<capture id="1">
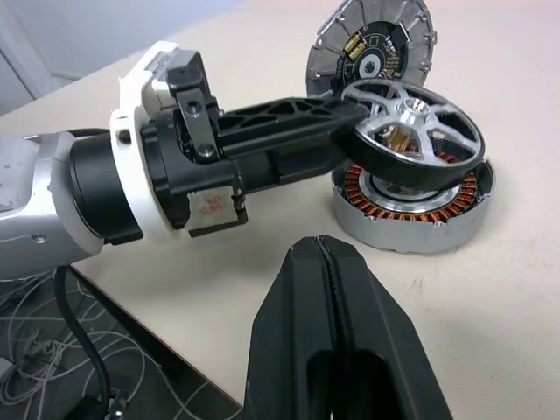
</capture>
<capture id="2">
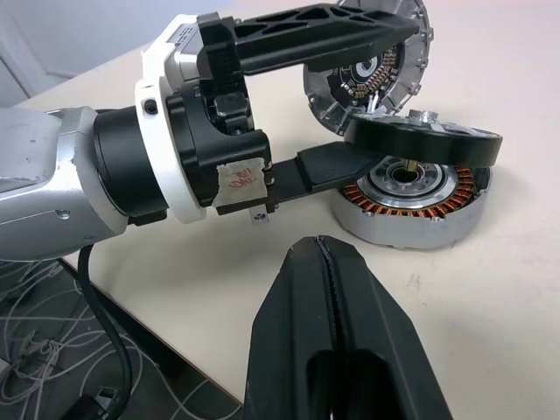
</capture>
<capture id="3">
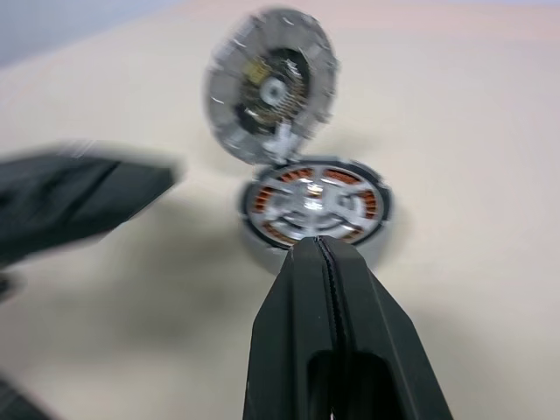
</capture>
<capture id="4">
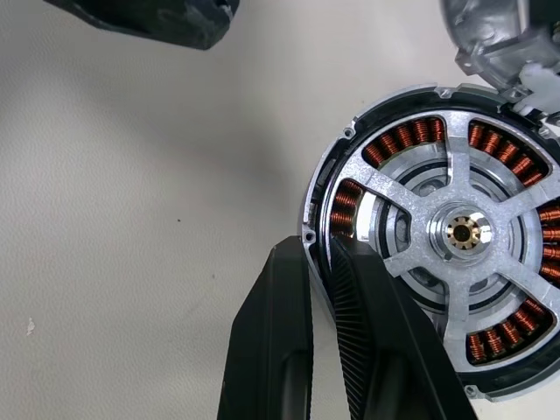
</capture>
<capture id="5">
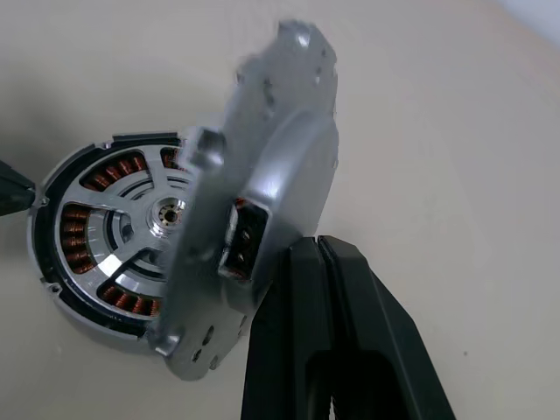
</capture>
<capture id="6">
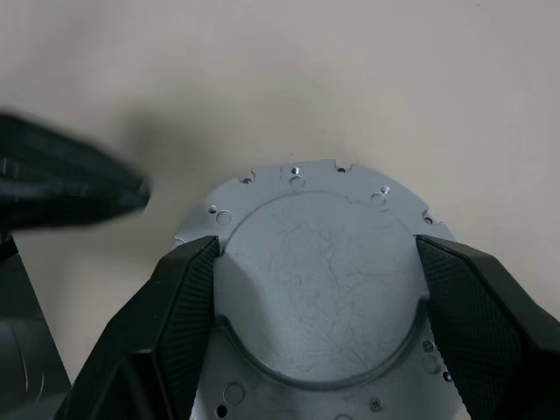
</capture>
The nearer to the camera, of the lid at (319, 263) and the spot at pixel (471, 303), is the spot at pixel (471, 303).
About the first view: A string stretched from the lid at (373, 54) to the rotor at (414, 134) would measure 6.6 centimeters.
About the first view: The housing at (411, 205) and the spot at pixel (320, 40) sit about 10.1 centimeters from each other.
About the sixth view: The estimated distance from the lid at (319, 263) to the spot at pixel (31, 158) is 7.5 centimeters.
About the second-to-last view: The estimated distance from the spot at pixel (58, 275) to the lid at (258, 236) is 9.0 centimeters.
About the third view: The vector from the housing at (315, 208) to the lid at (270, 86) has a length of 7.8 centimeters.
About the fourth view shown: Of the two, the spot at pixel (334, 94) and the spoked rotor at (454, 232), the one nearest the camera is the spoked rotor at (454, 232).
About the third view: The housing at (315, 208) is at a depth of 20.7 centimeters.
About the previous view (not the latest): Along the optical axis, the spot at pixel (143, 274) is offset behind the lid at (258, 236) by 5.7 centimeters.
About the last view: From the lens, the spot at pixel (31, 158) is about 8.2 centimeters away.
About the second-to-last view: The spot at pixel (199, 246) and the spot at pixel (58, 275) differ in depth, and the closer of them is the spot at pixel (199, 246).
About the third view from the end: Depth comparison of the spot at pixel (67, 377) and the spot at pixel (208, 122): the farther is the spot at pixel (208, 122).
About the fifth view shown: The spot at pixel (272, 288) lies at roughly 6.9 centimeters from the camera.
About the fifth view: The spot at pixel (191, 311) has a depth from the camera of 7.8 centimeters.
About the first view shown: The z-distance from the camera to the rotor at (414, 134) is 16.6 centimeters.
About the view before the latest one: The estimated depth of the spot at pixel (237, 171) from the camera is 7.4 centimeters.
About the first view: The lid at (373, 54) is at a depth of 20.2 centimeters.
